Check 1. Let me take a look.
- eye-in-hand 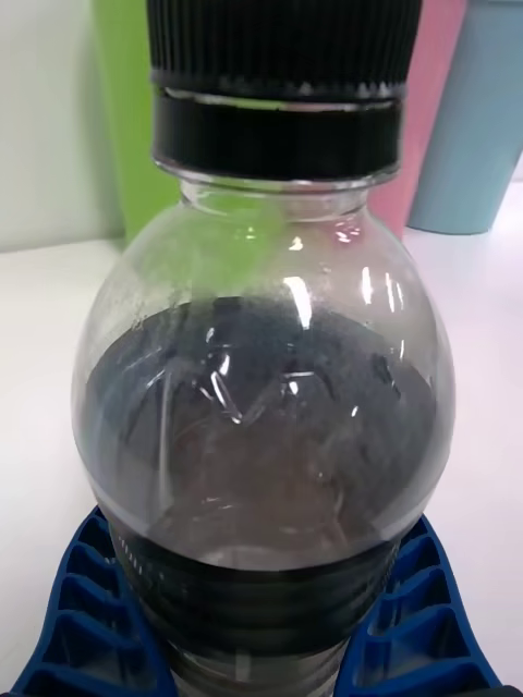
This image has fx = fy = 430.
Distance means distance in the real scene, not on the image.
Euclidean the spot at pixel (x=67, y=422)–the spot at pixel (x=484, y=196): 50.1 centimeters
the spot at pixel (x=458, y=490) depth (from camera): 21.1 centimeters
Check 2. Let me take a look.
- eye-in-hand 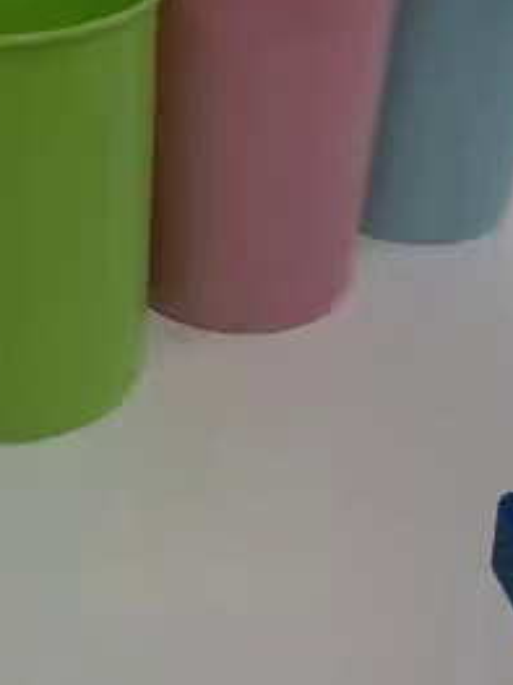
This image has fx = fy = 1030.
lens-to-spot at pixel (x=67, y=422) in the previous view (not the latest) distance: 24.4 centimeters
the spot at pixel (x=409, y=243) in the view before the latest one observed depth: 50.0 centimeters
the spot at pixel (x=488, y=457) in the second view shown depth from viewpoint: 55.2 centimeters
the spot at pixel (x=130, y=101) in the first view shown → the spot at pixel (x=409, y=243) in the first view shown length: 33.5 centimeters
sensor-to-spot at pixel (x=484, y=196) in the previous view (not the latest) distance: 49.6 centimeters
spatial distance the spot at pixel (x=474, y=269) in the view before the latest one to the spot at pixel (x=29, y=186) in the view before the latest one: 44.9 centimeters
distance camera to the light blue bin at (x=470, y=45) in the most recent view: 62.8 centimeters
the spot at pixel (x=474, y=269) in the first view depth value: 44.7 centimeters
